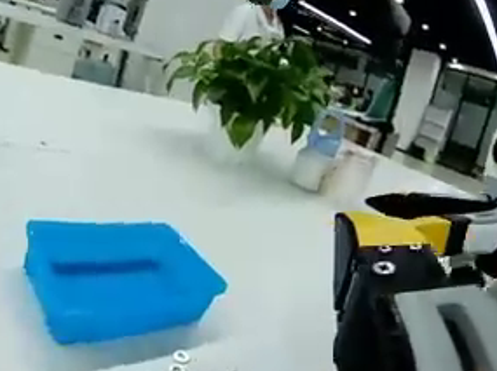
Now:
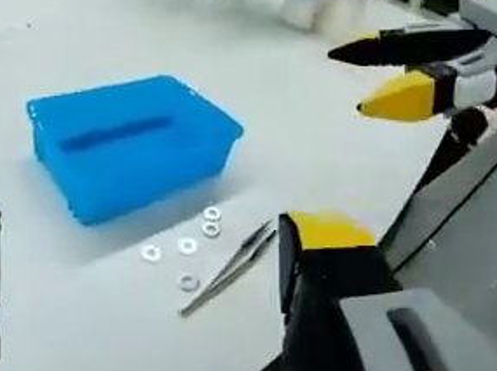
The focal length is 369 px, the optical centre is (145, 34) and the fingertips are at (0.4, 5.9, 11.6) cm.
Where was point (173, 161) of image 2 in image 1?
[153, 303]
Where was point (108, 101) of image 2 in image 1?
[104, 237]
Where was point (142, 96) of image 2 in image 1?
[136, 238]
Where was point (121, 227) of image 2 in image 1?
[91, 352]
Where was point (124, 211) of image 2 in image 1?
[97, 339]
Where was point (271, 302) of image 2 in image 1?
out of view
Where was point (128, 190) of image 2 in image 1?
[104, 321]
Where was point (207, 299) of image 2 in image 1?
out of view
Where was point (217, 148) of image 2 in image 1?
[197, 300]
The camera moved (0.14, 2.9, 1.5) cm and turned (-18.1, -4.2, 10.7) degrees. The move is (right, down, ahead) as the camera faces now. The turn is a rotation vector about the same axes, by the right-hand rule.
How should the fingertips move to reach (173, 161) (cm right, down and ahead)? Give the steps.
Same point in image 1: (153, 303)
Lens distortion: too large to triangulate
Estimated depth ≈ 27.6 cm
Right of the camera ≈ 2.2 cm
Down from the camera ≈ 9.9 cm
From the fingertips = (right, down, depth) − fingertips = (2.2, 9.9, 27.6) − (0.4, 5.9, 11.6) = (1.8, 4.0, 16.0) cm
Would closing now pinch that exact spot? no
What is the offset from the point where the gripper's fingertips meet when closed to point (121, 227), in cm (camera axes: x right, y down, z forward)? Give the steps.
Same point in image 1: (91, 352)
Lens distortion: too large to triangulate
Estimated depth ≈ 26.0 cm
Right of the camera ≈ -1.9 cm
Down from the camera ≈ 15.1 cm
From the fingertips = (right, down, depth) − fingertips = (-1.9, 15.1, 26.0) − (0.4, 5.9, 11.6) = (-2.3, 9.2, 14.4) cm
Would closing now pinch that exact spot? no
